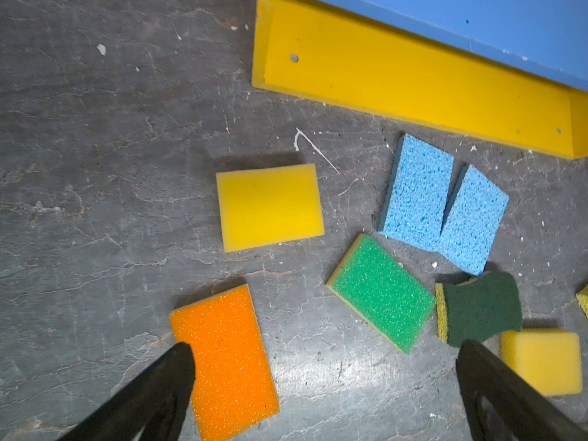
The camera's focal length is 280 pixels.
Q1. If this image were projected onto a thin screen and watched from behind the screen, would the light blue sponge seen at (413, 210) appear to the left or right of the yellow foam sponge seen at (269, 200)?
A1. Left.

Q2. Would the light blue sponge seen at (413, 210) be on the left or right hand side of a person looking over the camera's shoulder?
A2. Right.

Q3. A speaker who always confuses left and right asks for 'the right one' of the yellow foam sponge seen at (269, 200) and the bright green sponge seen at (372, 284) in this picture. Which do they actually want, the bright green sponge seen at (372, 284) or the yellow foam sponge seen at (269, 200)?
A3. The yellow foam sponge.

Q4. Wedging a spacer between the orange sponge seen at (233, 394) and the bright green sponge seen at (372, 284), should it be placed just left or right of the bright green sponge seen at (372, 284) in the image?
A4. Left.

Q5. Pushing a blind up over this picture from the bottom, which disappears first: the bright green sponge seen at (372, 284) or the orange sponge seen at (233, 394)?
A5. The orange sponge.

